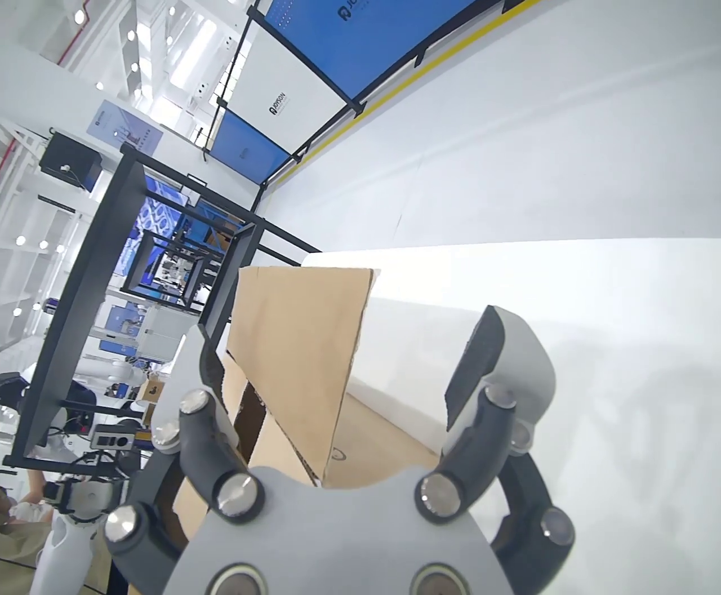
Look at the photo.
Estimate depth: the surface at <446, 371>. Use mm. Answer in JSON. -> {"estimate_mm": 291}
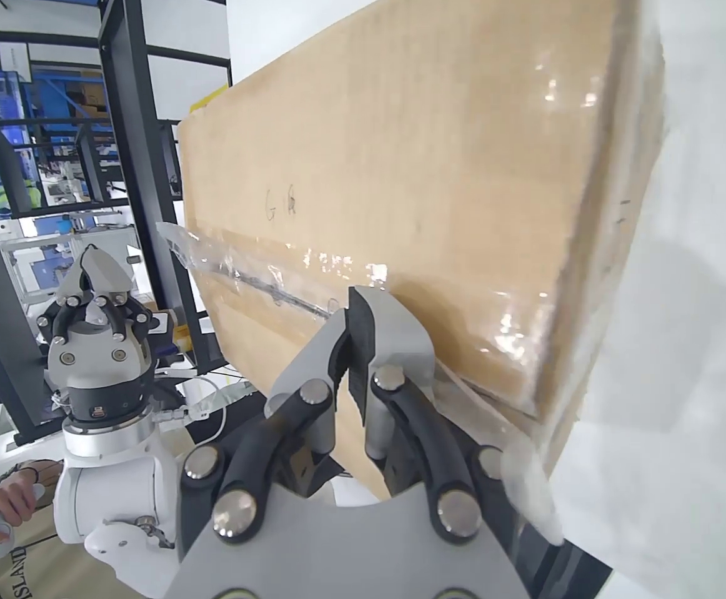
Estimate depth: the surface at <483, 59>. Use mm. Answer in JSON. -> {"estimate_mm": 84}
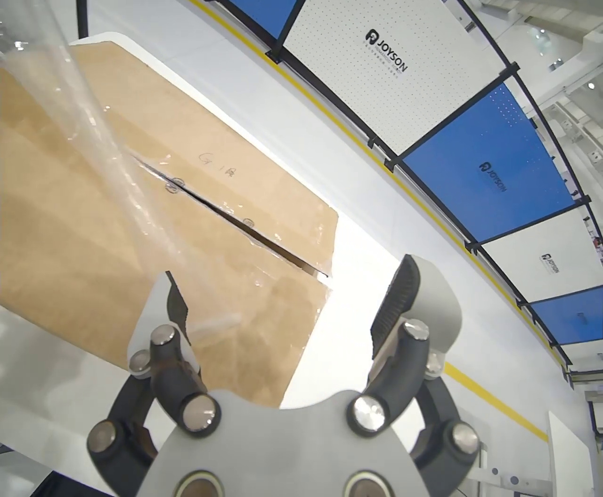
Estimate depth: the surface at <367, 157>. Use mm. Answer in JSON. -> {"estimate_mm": 2156}
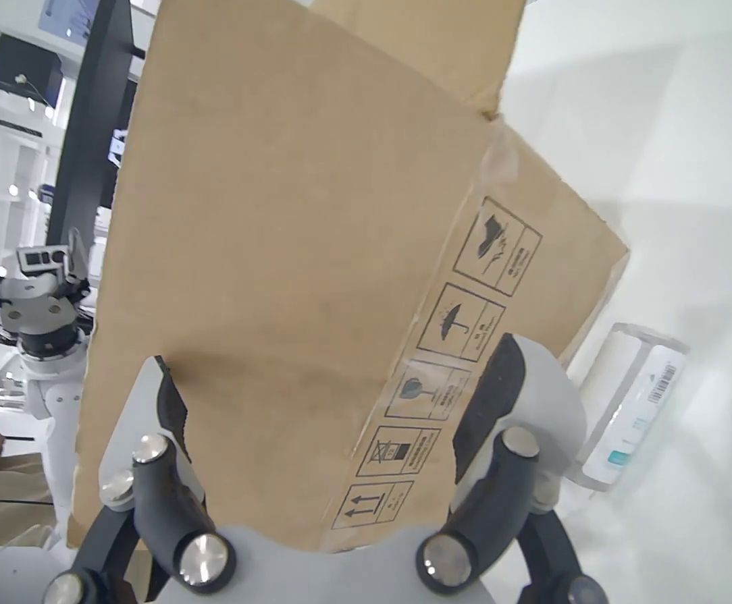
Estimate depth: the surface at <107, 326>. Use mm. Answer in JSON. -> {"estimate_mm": 106}
